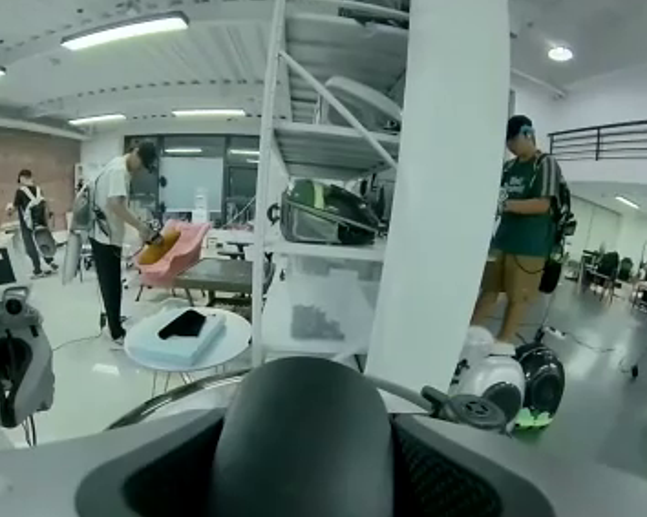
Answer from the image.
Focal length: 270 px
**Question:** Is pixel [86, 105] out past 7.7 meters from the camera?
**Answer:** no

**Question:** Which object, pixel [350, 77] or pixel [222, 174], has more distance to the camera? Tell me briefly.
**Answer:** Looks like pixel [222, 174].

**Question:** What's the distance between pixel [311, 390] and pixel [490, 72]? Measure in meters. Tell me briefly.
**Answer:** That's roughly 0.96 meters.

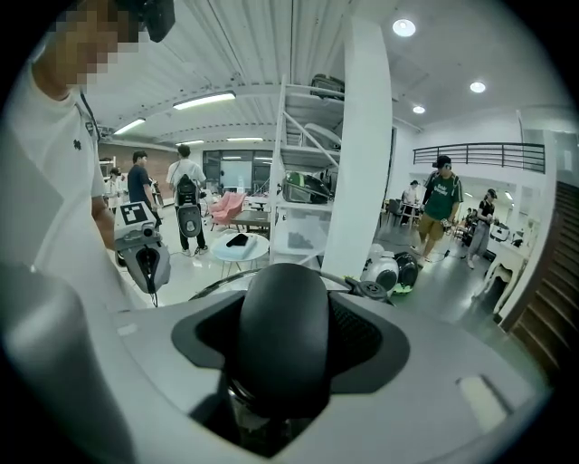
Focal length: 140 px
**Question:** Is pixel [271, 271] out past 0.2 meters from the camera?
**Answer:** no

**Question:** Which object, pixel [383, 214] or pixel [325, 224], has more distance to the camera? Tell me briefly.
**Answer:** Looks like pixel [383, 214].

**Question:** What's the distance between pixel [383, 214] and pixel [186, 234]? Measure in meters. Tell me briefly.
**Answer:** That's roughly 5.14 meters.

